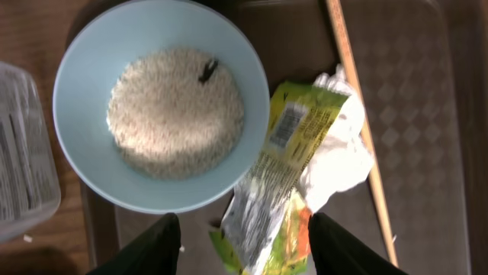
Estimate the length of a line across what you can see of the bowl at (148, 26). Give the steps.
Real size ≈ 12.0 cm
Opposite edges: (52, 106), (268, 106)
Apparent size = 268 - 52 = 216 px
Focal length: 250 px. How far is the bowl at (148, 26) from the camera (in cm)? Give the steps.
Distance = focal length × real size / apparent size = 250 × 12.0 / 216 = 13.9 cm
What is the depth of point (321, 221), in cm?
8.4
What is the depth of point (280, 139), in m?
0.161
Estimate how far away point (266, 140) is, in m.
0.168
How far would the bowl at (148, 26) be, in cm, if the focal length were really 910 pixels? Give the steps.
Distance = focal length × real size / apparent size = 910 × 12.0 / 216 = 50.6 cm
